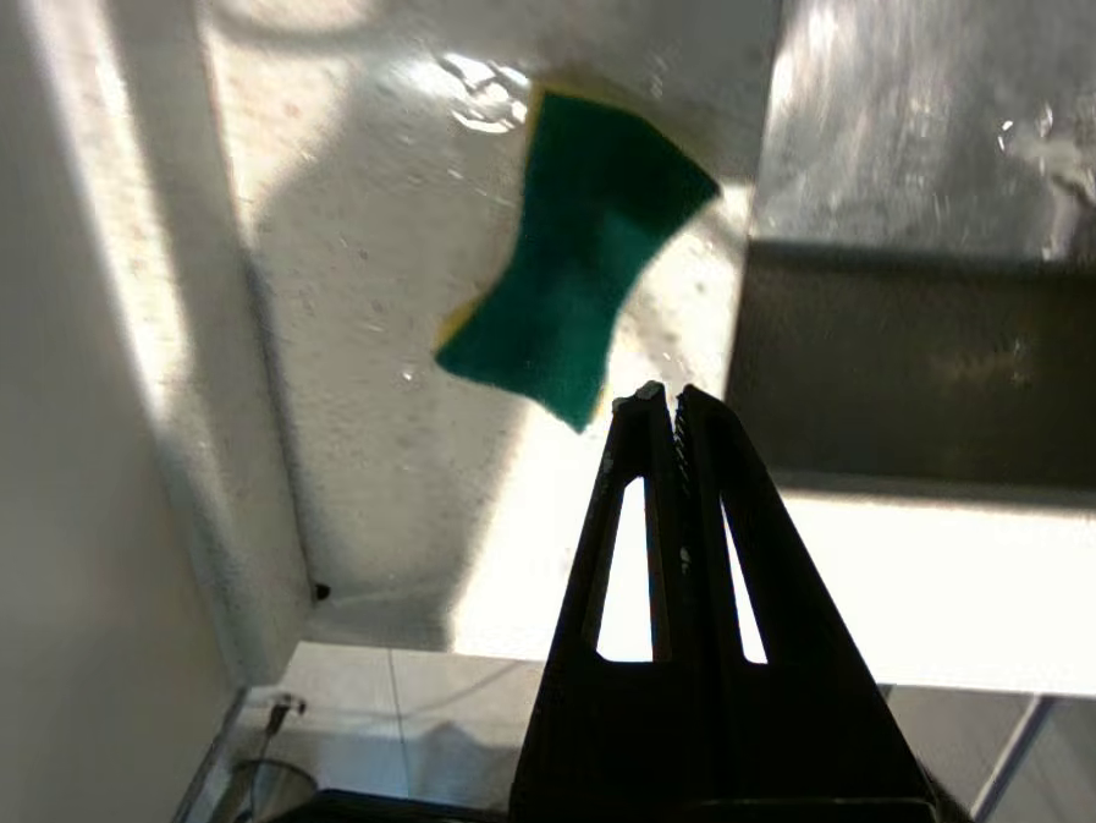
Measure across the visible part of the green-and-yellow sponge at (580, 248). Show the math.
True size ≈ 9.1 cm
Edges: (513, 393), (642, 117)
Size in the image = sqrt((642 - 513)^2 + (393 - 117)^2) = 305 px
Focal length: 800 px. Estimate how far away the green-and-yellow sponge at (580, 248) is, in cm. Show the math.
Distance = focal length * true size / size in the image = 800 * 9.1 / 305 = 23.9 cm
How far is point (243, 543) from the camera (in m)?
0.27
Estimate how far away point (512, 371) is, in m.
0.25
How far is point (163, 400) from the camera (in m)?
0.23
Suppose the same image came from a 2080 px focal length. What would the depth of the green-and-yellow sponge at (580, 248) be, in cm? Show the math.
Distance = focal length * true size / size in the image = 2080 * 9.1 / 305 = 62.1 cm
